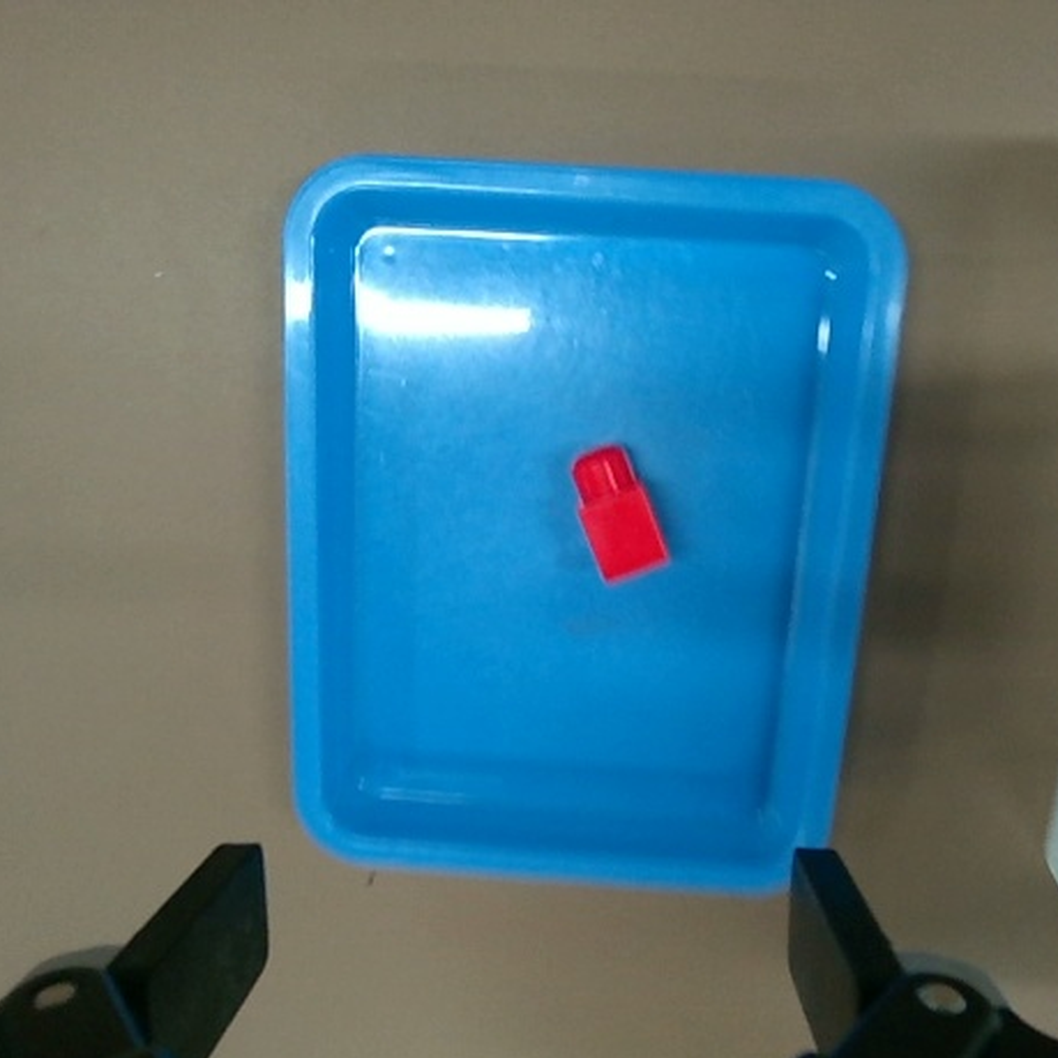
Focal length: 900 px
The red block at (x=618, y=508) has a width of 3.2 cm.
The real width of the blue tray at (x=323, y=462) is roughly 26.3 cm.
A string stretched from the red block at (x=618, y=508) to the blue tray at (x=323, y=462) would measure 13.6 cm.
